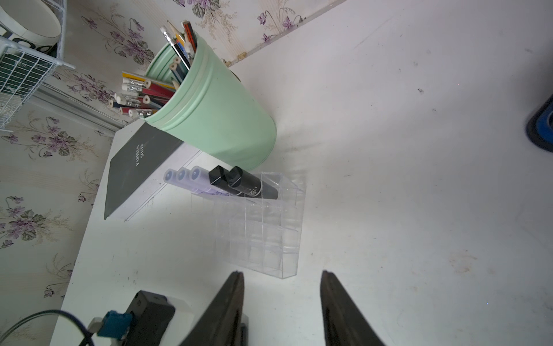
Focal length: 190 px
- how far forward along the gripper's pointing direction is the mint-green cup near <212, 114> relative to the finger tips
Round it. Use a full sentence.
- The approach depth from the fingertips to the mint-green cup near <212, 114> is about 15 cm.
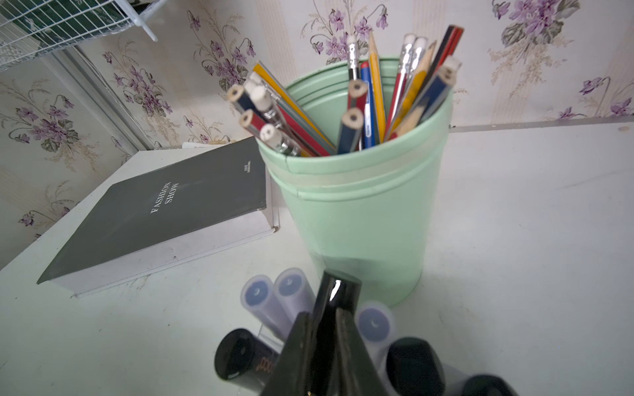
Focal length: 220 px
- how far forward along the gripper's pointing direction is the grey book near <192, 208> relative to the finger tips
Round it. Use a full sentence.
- The approach depth from the fingertips to the grey book near <192, 208> is about 17 cm.
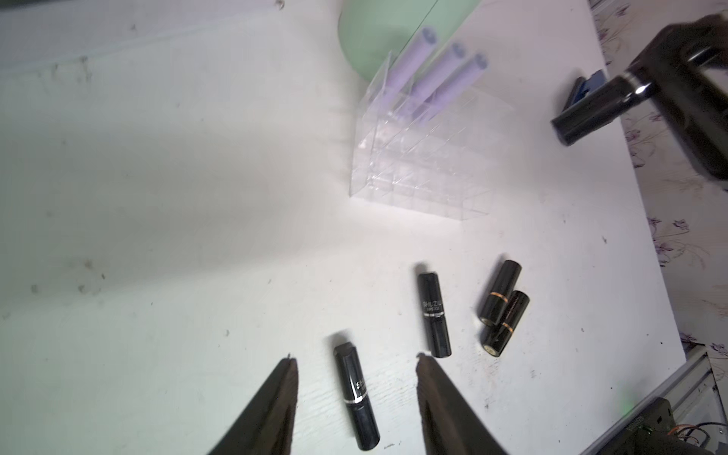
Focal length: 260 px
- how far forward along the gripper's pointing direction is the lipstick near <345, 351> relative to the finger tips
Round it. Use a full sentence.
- The approach depth from the fingertips to the lipstick near <345, 351> is about 8 cm.
